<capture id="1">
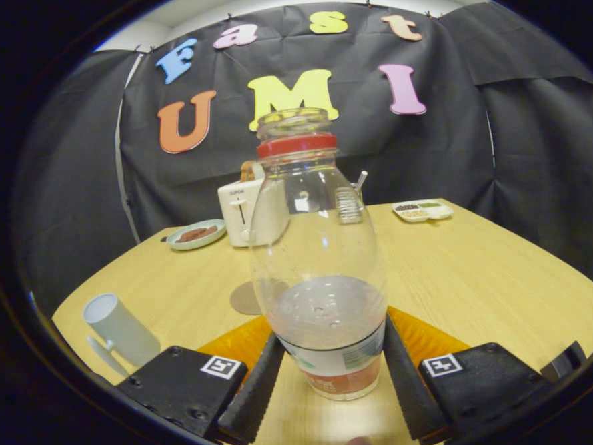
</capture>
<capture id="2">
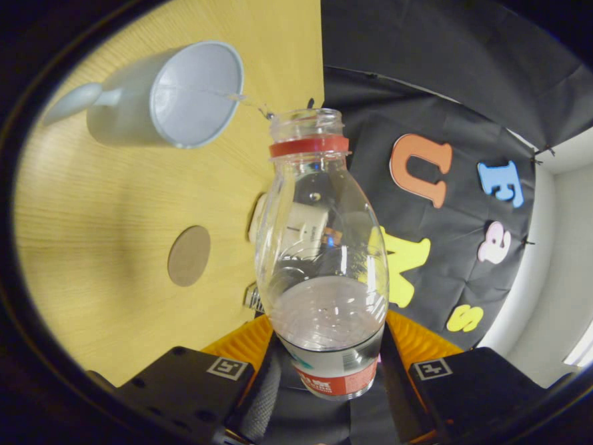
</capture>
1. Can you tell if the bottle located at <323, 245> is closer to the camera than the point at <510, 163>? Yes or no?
yes
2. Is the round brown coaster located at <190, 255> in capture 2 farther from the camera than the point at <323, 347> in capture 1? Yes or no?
yes
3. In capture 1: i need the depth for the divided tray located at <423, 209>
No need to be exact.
502mm
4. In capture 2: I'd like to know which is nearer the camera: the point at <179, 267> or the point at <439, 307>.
the point at <179, 267>
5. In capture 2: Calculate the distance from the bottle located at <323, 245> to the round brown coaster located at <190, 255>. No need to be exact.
329mm
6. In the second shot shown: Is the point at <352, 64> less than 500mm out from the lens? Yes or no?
no
